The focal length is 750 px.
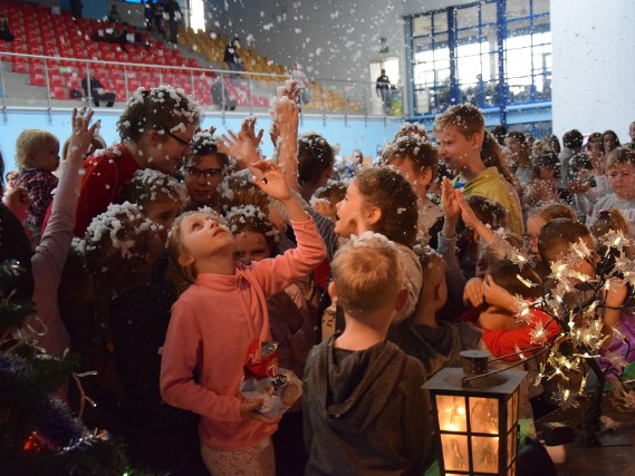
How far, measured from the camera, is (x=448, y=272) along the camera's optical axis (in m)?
2.49

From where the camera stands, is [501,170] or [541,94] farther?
[541,94]

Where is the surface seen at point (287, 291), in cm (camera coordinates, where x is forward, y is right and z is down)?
(239, -10, 17)

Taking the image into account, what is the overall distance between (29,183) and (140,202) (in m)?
1.21

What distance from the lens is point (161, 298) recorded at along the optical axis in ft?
6.93

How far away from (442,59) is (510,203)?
16098 mm

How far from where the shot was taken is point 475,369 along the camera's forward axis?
143cm

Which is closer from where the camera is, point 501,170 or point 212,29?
point 501,170

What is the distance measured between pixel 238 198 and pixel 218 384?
788 mm

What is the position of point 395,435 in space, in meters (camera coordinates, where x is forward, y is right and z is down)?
(1.70, 0.18, 0.45)

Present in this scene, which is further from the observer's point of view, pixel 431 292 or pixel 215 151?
pixel 215 151

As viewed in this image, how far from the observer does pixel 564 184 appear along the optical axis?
6.40 meters

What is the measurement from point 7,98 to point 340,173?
5.03 metres

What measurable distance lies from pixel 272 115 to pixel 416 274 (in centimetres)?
90

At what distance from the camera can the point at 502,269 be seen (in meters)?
2.18

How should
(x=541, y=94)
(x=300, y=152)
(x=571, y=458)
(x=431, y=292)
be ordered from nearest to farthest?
(x=571, y=458) → (x=431, y=292) → (x=300, y=152) → (x=541, y=94)

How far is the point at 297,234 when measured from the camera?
2155mm

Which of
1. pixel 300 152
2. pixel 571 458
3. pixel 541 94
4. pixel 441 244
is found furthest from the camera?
pixel 541 94

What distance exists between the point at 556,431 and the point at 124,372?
116 centimetres

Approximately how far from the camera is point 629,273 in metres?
1.79

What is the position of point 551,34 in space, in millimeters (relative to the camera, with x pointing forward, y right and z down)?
(10930, 3426, -2985)

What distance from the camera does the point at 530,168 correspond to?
19.6 ft

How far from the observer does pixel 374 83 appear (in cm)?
1601
